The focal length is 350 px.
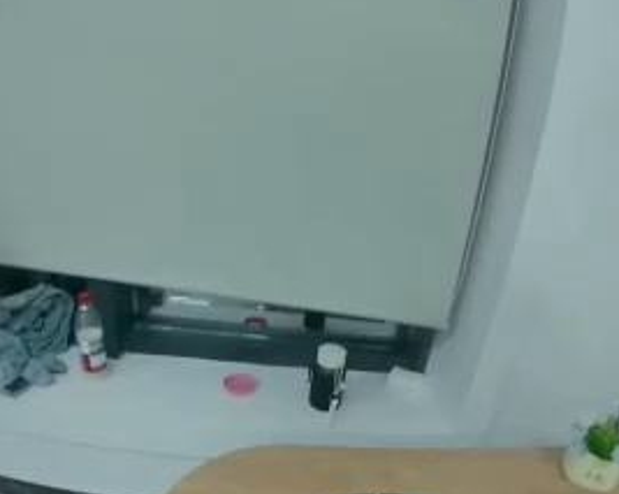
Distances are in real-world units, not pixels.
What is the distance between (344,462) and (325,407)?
244 mm

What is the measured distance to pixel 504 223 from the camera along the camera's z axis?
0.699m

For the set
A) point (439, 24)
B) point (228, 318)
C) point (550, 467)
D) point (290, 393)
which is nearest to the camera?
point (550, 467)

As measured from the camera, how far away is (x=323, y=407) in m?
0.791

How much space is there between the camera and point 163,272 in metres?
0.838

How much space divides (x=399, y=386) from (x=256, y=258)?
0.541 m

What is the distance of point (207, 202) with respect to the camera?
804 mm

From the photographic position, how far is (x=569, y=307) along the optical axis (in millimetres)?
677

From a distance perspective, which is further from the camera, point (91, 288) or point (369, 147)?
point (91, 288)

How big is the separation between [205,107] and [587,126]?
0.820 m

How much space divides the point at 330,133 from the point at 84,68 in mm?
600

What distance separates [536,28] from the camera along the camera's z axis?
653 mm

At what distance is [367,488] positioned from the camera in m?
0.485

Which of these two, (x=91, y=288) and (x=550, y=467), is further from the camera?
(x=91, y=288)

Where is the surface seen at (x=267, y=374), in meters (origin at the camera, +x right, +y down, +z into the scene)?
(-0.125, 0.354, 0.944)

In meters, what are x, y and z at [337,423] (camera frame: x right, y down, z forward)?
(0.057, 0.417, 0.759)

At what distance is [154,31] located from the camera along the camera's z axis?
2.437 ft

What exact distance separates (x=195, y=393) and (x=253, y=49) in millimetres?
804

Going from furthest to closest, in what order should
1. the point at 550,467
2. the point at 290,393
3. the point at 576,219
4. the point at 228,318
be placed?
the point at 228,318
the point at 290,393
the point at 576,219
the point at 550,467

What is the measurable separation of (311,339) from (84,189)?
75.9 cm

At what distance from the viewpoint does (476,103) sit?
0.742m

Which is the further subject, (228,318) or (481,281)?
(228,318)

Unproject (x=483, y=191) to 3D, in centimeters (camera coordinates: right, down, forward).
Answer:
(41.4, -14.8, 79.0)
